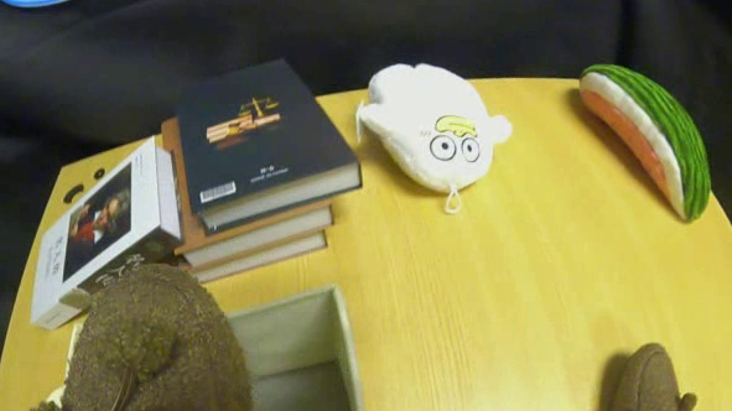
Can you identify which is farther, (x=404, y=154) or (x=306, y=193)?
(x=404, y=154)

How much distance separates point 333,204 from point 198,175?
6.90 inches

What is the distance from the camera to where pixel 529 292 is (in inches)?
16.17

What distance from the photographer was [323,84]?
74.4cm

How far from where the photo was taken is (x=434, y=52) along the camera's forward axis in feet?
2.486

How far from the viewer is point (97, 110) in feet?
2.010

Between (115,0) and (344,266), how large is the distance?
1.940ft

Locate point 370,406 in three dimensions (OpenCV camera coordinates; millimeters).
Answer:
(16, 205, 331)

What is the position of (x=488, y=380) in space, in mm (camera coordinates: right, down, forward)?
(129, 177, 345)

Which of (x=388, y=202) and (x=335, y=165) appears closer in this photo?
(x=335, y=165)

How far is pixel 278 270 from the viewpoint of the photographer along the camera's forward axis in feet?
1.446

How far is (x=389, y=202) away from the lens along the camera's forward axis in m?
0.505

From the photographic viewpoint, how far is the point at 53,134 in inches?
23.63

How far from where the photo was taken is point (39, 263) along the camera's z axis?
429 millimetres

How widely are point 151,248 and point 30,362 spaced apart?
0.270 m

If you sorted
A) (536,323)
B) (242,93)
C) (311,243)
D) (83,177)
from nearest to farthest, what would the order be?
(536,323) → (311,243) → (242,93) → (83,177)

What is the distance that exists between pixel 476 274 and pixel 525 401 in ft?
0.529
